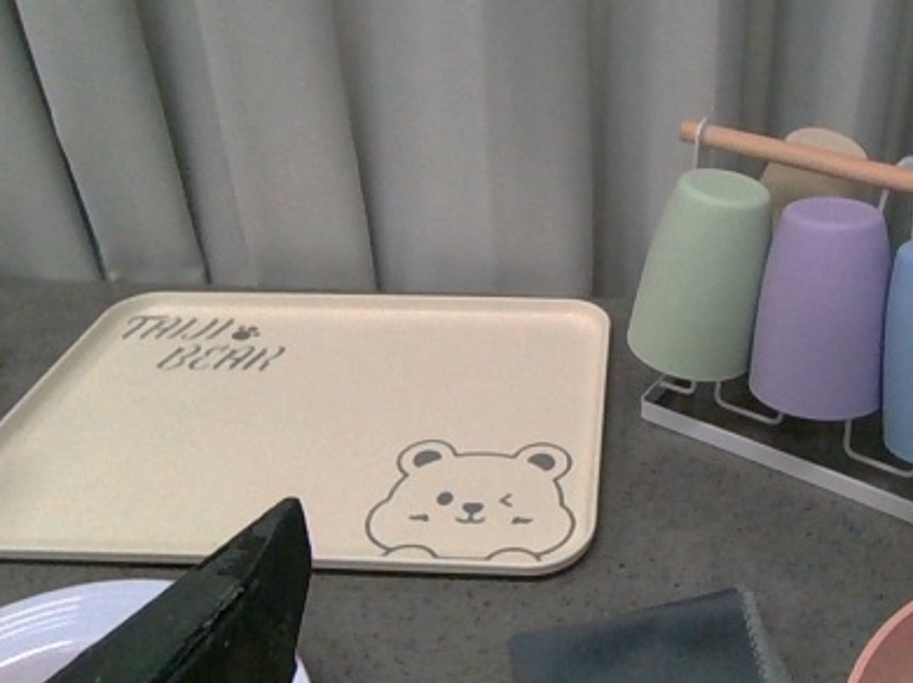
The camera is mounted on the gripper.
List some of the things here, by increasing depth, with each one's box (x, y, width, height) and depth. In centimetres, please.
plastic cup: [749, 196, 143, 225], 48.4 cm
plastic cup: [627, 168, 143, 213], 52.5 cm
plastic cup: [758, 126, 118, 101], 54.2 cm

